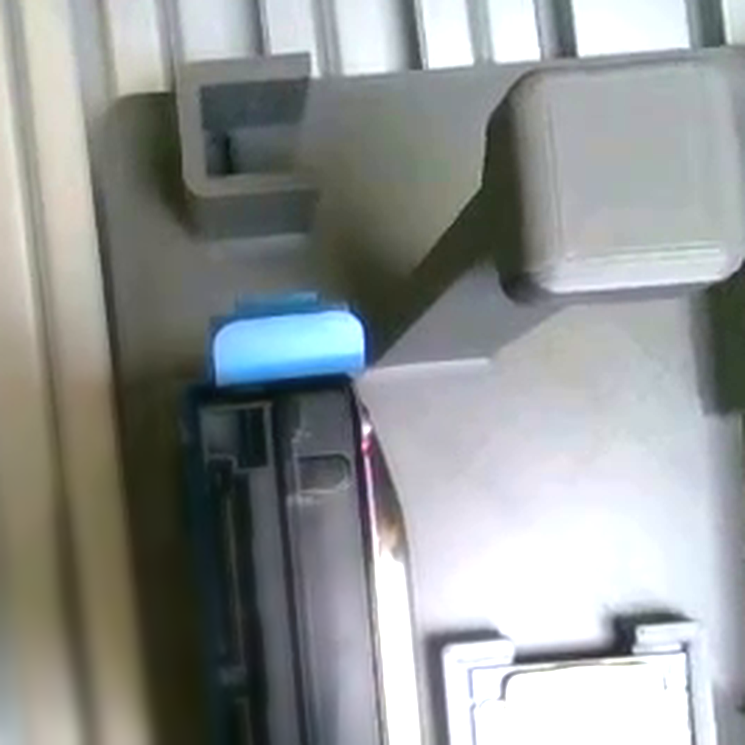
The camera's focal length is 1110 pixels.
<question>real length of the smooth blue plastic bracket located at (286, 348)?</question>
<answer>16 mm</answer>
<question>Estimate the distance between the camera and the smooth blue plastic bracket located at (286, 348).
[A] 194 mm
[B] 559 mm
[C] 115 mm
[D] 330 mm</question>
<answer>C</answer>
